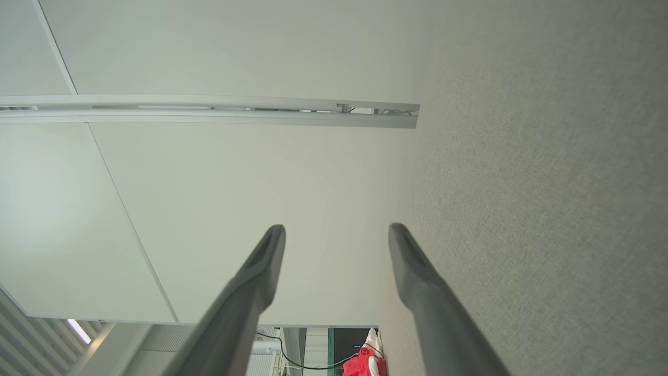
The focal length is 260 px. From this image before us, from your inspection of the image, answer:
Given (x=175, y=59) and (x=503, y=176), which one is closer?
(x=503, y=176)

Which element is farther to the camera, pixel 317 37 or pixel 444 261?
pixel 317 37

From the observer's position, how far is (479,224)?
239 mm

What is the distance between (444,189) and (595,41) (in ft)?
0.64

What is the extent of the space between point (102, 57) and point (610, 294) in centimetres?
82.5

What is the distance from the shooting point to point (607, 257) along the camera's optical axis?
0.13m

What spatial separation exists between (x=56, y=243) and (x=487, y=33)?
1.15 m

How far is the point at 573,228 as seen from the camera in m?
0.15

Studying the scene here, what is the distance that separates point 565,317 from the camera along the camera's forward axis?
152 mm

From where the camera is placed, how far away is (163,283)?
82.5 cm

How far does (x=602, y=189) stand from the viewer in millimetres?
133

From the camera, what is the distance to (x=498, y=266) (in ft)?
0.69

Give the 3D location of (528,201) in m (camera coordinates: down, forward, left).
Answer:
(-0.004, 0.184, -0.141)

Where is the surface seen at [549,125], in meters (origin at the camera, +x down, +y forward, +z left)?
(-0.054, 0.168, -0.144)

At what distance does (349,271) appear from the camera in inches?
31.70

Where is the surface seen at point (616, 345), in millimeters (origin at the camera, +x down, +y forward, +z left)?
(71, 122, -144)

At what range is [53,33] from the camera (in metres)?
0.49

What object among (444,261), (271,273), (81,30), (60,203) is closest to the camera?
(271,273)

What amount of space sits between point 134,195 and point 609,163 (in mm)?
869

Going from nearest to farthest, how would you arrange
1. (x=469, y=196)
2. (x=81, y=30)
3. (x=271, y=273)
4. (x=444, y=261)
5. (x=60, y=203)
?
(x=271, y=273) → (x=469, y=196) → (x=444, y=261) → (x=81, y=30) → (x=60, y=203)

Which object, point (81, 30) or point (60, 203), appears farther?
point (60, 203)

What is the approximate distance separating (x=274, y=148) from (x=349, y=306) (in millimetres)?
574

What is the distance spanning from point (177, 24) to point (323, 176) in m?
0.43
